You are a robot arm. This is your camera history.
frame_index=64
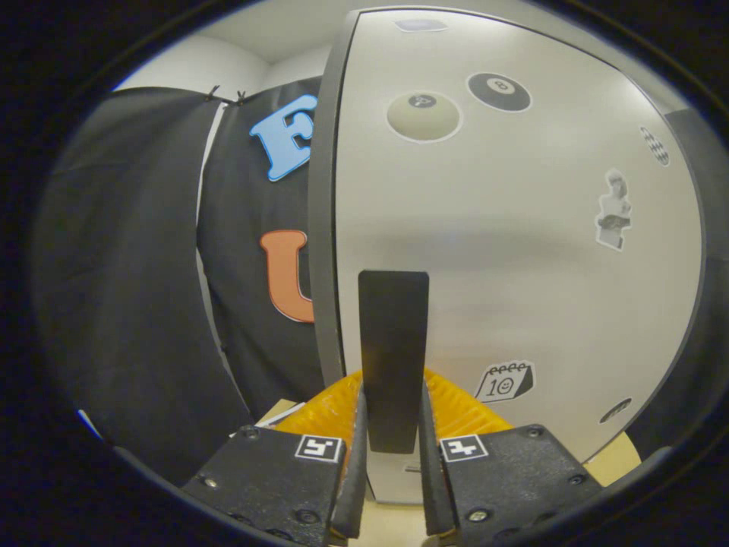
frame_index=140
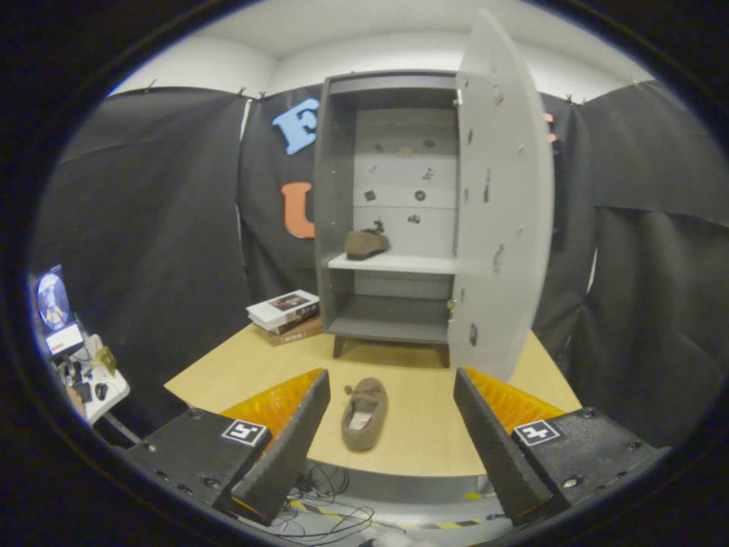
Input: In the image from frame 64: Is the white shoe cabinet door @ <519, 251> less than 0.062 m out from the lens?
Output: no
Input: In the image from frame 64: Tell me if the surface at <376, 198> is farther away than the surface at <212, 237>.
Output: no
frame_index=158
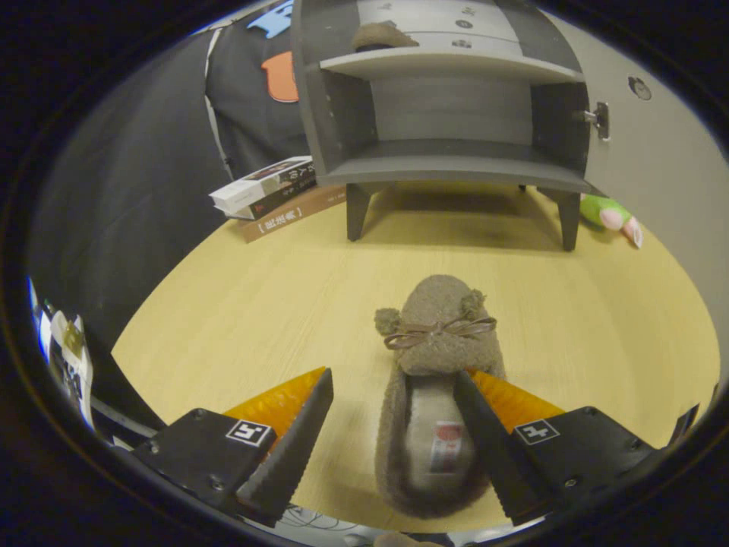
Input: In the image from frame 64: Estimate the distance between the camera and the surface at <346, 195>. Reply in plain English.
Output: Approximately 0.146 m.
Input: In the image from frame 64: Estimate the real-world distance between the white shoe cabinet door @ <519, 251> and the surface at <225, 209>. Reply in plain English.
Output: That's roughly 0.844 m.
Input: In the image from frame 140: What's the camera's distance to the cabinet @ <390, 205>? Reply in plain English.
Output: I'd say 0.799 m.
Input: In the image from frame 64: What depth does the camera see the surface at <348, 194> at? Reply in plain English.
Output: That's 0.146 m.
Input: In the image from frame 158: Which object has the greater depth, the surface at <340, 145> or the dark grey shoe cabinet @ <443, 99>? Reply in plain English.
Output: The dark grey shoe cabinet @ <443, 99> sits farther back.
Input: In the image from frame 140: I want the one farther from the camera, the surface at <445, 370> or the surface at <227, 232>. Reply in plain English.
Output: the surface at <227, 232>
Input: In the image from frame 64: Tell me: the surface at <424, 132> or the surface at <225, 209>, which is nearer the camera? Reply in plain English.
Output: The surface at <424, 132>.
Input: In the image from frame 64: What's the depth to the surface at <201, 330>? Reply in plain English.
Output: Close to 0.687 m.
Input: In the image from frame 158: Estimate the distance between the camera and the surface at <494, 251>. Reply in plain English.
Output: Roughly 0.309 m.
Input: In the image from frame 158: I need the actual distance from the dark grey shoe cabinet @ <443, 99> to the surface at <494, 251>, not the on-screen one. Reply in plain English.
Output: It's about 0.405 m.
